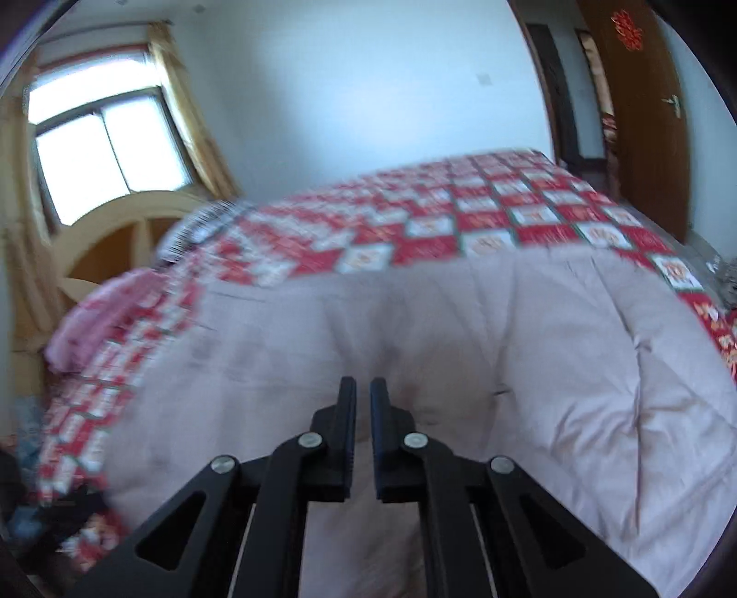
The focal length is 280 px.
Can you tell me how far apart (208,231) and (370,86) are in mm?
1375

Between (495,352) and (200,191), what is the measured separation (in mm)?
1970

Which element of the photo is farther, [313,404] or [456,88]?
[456,88]

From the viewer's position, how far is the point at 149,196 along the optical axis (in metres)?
1.155

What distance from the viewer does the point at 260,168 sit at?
6.034 ft

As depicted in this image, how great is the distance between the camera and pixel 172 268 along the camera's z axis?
95.6cm

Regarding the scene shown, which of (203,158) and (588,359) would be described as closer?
(588,359)

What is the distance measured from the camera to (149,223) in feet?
3.834

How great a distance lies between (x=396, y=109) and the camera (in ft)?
4.944

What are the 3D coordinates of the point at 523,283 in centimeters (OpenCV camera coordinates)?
(13.9, -2.3, 21.4)

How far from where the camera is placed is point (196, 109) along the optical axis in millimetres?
1293

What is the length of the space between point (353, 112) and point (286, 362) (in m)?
1.909

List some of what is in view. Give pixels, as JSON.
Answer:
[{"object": "window", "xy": [106, 152]}, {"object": "wooden headboard", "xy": [120, 221]}]

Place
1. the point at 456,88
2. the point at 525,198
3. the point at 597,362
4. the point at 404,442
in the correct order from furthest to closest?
the point at 456,88, the point at 525,198, the point at 597,362, the point at 404,442

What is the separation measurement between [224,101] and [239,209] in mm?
1114

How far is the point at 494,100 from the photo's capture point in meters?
1.343

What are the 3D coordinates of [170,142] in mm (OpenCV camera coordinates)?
(-1334, -1176, 1371)

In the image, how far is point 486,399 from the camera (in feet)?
0.498
